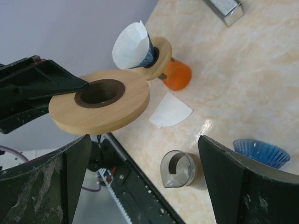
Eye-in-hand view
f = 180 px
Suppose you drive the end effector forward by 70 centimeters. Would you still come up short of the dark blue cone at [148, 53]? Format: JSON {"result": false}
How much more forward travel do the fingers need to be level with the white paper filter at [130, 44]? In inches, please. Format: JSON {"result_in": 13.0}
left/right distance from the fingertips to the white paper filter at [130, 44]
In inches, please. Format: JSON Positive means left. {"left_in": 1.6}
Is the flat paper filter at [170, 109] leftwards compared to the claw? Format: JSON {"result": false}
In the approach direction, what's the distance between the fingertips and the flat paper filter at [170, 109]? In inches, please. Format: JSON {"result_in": 11.5}
